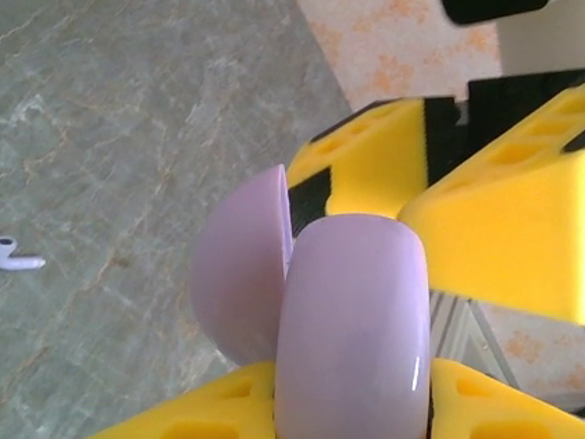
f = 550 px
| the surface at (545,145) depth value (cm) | 10.7 |
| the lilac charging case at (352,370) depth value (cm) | 6.4 |
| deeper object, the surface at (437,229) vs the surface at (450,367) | surface at (437,229) |
